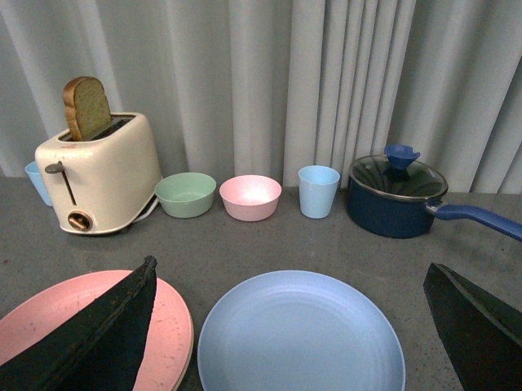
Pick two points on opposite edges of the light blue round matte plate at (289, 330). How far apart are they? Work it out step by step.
Real size ~ 22.1 cm
Opposite edges: (201, 330), (393, 330)
Size in the image = 393 - 201 = 192 px
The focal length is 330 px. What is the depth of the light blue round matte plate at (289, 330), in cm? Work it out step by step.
Depth = focal length * real size / size in the image = 330 * 22.1 / 192 = 38.0 cm
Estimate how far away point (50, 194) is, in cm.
51.3
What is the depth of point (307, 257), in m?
0.525
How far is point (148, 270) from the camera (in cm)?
9.4
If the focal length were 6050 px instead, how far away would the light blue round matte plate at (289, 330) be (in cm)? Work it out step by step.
Depth = focal length * real size / size in the image = 6050 * 22.1 / 192 = 696.4 cm
